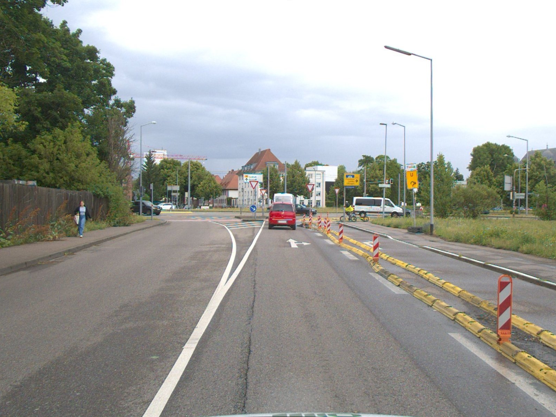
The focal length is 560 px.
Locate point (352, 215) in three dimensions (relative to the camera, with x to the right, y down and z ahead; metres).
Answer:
(7.17, 0.67, 53.92)

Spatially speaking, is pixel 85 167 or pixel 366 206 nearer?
pixel 85 167

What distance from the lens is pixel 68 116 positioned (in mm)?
40569

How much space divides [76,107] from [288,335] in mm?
39790

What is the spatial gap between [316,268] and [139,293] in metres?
4.78

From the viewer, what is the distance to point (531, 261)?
1457cm

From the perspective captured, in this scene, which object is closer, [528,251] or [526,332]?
[526,332]

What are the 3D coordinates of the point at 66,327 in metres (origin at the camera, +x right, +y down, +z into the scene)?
(-2.69, 1.44, 7.18)

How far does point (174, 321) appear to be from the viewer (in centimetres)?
734

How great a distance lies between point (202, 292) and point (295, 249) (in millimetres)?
9066

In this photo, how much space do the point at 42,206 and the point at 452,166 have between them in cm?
3915

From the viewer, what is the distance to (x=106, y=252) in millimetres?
18609

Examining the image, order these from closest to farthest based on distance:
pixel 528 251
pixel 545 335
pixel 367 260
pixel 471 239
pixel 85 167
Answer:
pixel 545 335 → pixel 367 260 → pixel 528 251 → pixel 471 239 → pixel 85 167

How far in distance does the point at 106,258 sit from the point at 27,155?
24.0 m

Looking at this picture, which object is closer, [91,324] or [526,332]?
[526,332]

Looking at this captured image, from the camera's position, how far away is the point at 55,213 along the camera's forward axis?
82.2 feet

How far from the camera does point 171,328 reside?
23.0ft

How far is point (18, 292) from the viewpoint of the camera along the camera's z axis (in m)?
10.2

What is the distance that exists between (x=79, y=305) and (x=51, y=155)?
29.9 m

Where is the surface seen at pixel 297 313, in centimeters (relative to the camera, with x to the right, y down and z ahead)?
(27, 140, 786)

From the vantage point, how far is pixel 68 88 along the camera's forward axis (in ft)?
139

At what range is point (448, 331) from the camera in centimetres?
687

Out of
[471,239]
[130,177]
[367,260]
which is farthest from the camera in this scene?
[130,177]
